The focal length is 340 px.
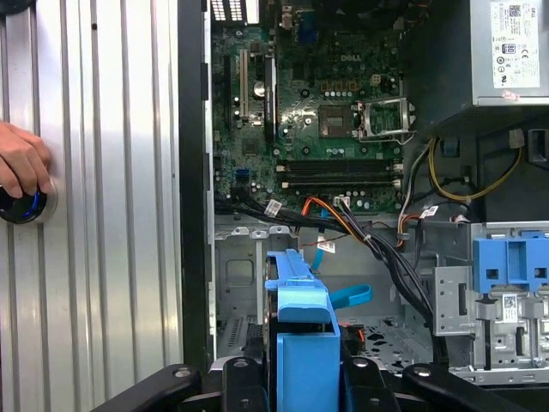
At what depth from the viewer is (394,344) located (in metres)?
0.383

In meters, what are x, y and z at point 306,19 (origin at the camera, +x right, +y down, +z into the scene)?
(0.042, -0.233, 0.414)

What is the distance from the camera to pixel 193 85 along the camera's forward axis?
0.918 feet

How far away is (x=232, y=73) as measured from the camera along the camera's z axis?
0.435 metres

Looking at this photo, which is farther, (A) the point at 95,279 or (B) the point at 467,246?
(A) the point at 95,279

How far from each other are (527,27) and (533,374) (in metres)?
0.308

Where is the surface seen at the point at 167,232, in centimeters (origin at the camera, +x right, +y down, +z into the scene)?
(-13.9, 3.0, 45.3)

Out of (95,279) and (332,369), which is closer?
(332,369)

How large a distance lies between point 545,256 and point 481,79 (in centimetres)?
16.4

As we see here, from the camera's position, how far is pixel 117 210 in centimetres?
45.2

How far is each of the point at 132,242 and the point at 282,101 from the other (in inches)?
10.67

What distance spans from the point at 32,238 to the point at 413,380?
499 mm

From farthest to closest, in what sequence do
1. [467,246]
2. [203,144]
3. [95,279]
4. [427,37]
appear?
[95,279] > [427,37] > [467,246] > [203,144]

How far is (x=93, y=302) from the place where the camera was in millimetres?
449

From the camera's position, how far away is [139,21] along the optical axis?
456 millimetres

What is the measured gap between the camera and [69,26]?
0.454m

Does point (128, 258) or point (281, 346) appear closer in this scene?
point (281, 346)

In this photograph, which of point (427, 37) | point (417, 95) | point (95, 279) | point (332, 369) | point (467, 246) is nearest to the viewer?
point (332, 369)

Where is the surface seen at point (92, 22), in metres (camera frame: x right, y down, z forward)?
(-0.244, -0.253, 0.455)

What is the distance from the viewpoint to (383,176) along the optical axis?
1.415 ft

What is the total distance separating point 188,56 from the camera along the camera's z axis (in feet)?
0.920

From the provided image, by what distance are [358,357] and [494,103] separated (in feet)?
0.950

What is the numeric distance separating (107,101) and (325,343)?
45.8 cm
